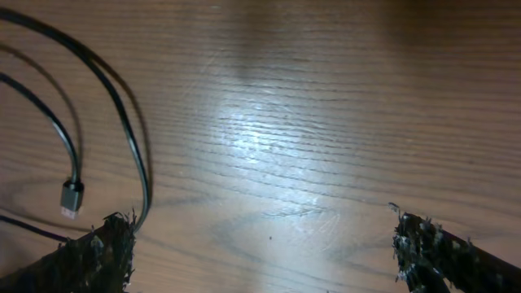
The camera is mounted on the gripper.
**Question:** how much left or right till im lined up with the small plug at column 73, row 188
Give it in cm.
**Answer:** 15.3 cm to the left.

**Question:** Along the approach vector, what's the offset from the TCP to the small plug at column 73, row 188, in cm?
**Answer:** Approximately 10.9 cm.

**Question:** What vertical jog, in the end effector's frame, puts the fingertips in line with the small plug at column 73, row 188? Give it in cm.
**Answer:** 5.1 cm down.

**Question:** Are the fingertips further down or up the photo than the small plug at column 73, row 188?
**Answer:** Down.

